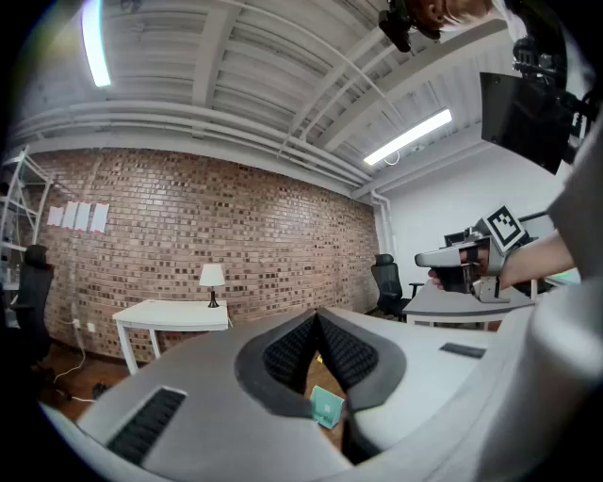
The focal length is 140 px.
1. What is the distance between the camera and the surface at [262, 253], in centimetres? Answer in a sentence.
From where the picture was taken, the surface at [262, 253] is about 151.2 centimetres away.
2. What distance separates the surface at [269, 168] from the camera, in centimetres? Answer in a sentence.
In camera coordinates, the surface at [269, 168] has a depth of 173.4 centimetres.
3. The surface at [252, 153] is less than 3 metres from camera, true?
Yes.
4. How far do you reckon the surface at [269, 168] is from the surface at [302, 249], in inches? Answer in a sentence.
The estimated distance from the surface at [302, 249] to the surface at [269, 168] is 45.5 inches.
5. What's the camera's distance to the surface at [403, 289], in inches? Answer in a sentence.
The estimated depth of the surface at [403, 289] from the camera is 88.0 inches.
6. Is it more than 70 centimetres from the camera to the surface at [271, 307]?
Yes.
